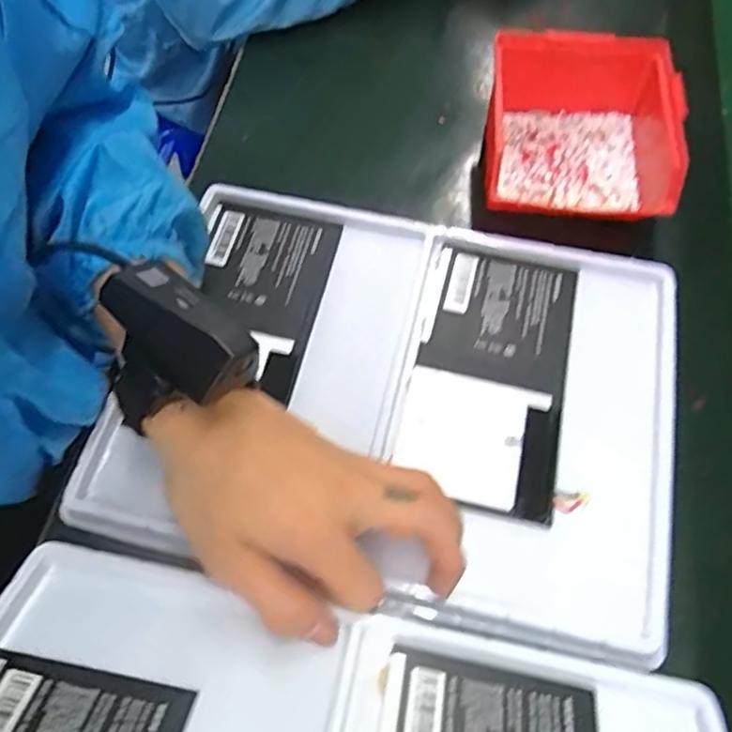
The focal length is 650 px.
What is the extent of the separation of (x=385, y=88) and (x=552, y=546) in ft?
1.629

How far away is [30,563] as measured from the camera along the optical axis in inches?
12.10

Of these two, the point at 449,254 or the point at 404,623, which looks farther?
the point at 449,254

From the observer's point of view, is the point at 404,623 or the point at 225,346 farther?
the point at 404,623

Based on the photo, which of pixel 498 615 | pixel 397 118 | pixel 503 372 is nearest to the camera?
pixel 498 615

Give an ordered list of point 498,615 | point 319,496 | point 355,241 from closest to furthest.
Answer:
1. point 319,496
2. point 498,615
3. point 355,241

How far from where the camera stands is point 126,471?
1.232 feet

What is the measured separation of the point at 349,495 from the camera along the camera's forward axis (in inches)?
11.74

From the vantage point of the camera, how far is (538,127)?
498 millimetres

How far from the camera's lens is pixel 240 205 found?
45.3cm

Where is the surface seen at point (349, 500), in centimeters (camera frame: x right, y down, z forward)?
(-0.7, 6.1, 29.7)

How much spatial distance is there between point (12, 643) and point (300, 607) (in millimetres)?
127

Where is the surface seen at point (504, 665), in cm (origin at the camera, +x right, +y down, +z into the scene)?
(6.2, 13.5, 29.4)

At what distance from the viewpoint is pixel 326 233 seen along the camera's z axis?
44.8 cm

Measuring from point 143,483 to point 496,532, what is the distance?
20.2 cm

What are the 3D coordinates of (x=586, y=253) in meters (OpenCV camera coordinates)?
(0.144, -0.073, 0.427)

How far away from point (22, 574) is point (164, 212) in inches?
7.49

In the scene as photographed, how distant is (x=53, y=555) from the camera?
1.023 feet

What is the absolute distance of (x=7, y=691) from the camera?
0.888 feet

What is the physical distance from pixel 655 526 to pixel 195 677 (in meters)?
0.245

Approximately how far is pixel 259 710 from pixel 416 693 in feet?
0.220

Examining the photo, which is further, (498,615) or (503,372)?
(503,372)

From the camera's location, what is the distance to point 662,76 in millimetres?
437
